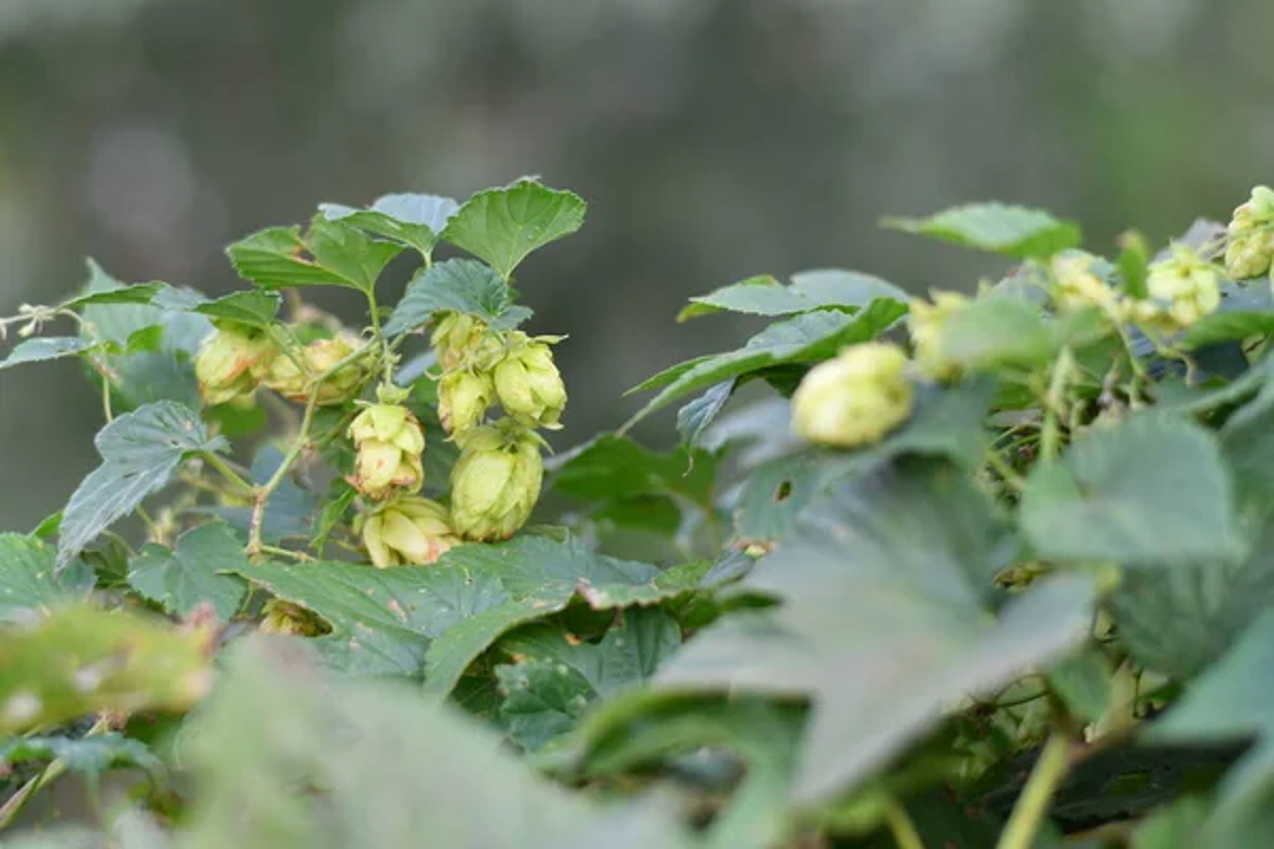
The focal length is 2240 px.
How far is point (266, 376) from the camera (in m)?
0.660
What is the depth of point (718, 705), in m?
0.452
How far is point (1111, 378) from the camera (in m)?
0.498
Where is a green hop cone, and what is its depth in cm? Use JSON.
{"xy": [495, 480], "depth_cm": 61.8}
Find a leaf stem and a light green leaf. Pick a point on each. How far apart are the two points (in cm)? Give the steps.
Leaf stem: pixel (1056, 406), depth ≈ 47.5 cm
Light green leaf: pixel (882, 620), depth ≈ 43.7 cm
Gap across the image ≈ 5.9 cm
Depth gap = 47.5 - 43.7 = 3.8 cm
Distance = sqrt(gap across the image^2 + depth gap^2) = sqrt(5.9^2 + 3.8^2) = 7.0 cm
